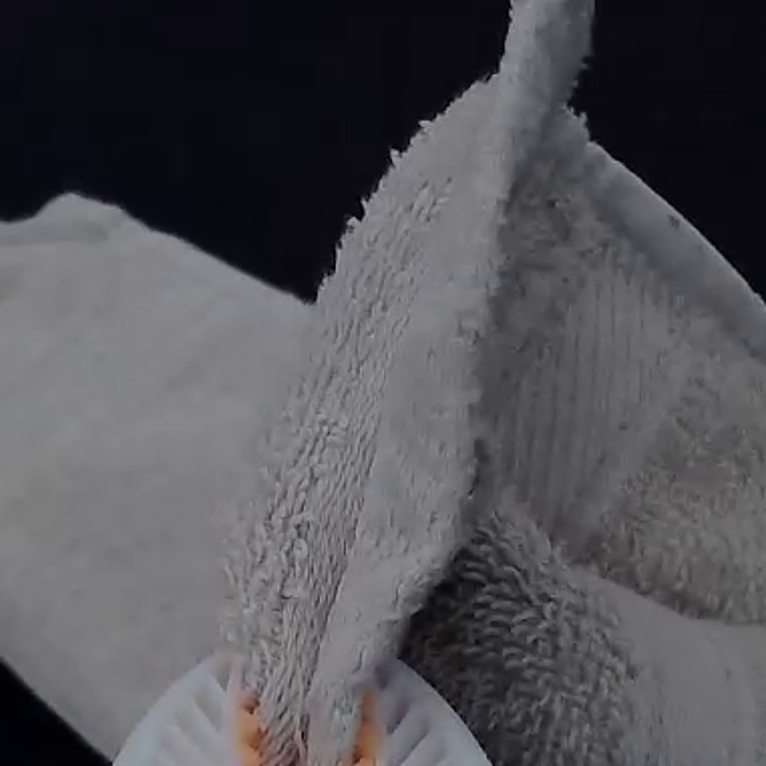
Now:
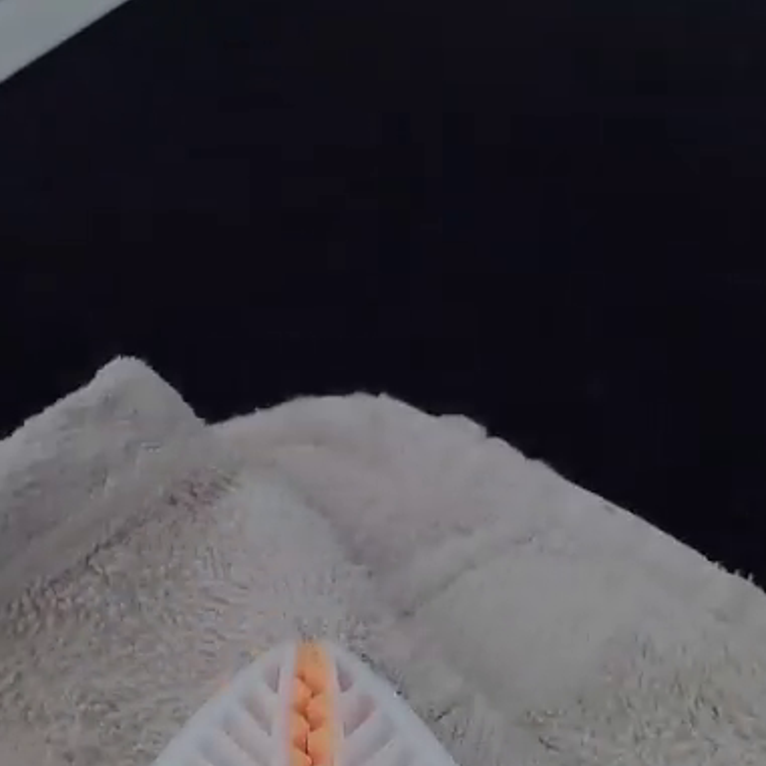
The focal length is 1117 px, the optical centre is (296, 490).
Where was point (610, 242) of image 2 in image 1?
[187, 51]
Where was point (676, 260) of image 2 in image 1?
[227, 56]
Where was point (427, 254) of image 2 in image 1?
[72, 77]
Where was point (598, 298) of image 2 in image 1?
[174, 90]
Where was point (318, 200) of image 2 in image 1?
[6, 49]
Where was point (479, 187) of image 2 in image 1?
[108, 25]
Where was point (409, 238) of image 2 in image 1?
[62, 68]
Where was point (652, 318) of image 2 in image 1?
[206, 98]
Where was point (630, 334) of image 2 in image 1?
[190, 110]
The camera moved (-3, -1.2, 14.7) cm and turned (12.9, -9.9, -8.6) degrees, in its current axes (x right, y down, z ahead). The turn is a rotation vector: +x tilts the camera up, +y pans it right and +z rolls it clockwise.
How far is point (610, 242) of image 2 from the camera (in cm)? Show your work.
Same point in image 1: (187, 51)
Lens distortion: too large to triangulate
Depth ~ 24.9 cm
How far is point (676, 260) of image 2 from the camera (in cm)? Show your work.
Same point in image 1: (227, 56)
Lens distortion: too large to triangulate
Depth ~ 23.6 cm
